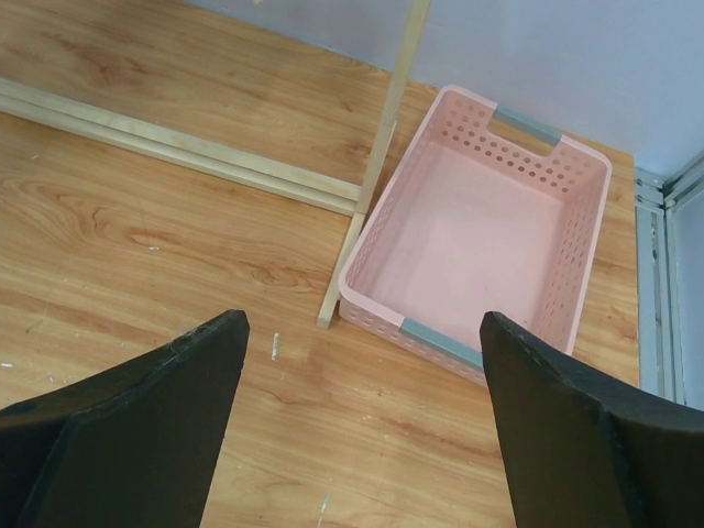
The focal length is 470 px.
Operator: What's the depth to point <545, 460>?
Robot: 3.5 inches
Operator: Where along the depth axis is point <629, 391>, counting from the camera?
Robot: 3.2 inches
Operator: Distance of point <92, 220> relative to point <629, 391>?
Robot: 20.0 inches
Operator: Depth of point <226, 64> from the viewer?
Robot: 23.7 inches
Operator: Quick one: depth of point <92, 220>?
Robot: 19.0 inches
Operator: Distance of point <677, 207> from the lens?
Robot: 25.1 inches
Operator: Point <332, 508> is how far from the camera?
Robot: 15.5 inches
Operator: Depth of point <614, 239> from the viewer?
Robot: 22.4 inches
